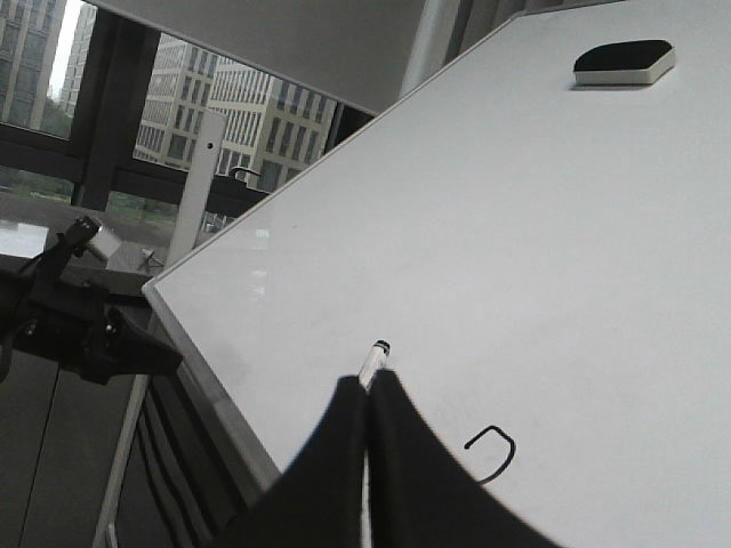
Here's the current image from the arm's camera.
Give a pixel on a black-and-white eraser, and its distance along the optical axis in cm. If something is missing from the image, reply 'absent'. 623,64, 66.6 centimeters
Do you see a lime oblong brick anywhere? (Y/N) N
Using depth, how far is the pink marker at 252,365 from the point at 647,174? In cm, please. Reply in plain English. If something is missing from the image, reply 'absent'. absent
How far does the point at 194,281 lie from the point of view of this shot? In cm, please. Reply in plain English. 82.3 centimeters.
